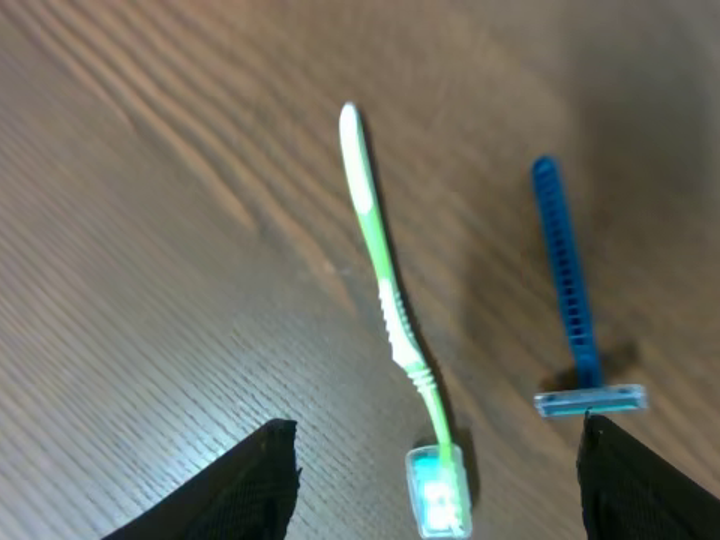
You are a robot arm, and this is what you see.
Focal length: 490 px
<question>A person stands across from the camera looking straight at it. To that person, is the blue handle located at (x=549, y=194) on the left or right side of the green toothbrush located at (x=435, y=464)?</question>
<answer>Left</answer>
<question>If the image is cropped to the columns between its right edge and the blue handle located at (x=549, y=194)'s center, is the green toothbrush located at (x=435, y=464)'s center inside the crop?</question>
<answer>No</answer>
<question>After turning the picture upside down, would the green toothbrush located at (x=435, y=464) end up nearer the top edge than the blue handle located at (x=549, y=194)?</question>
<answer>Yes</answer>
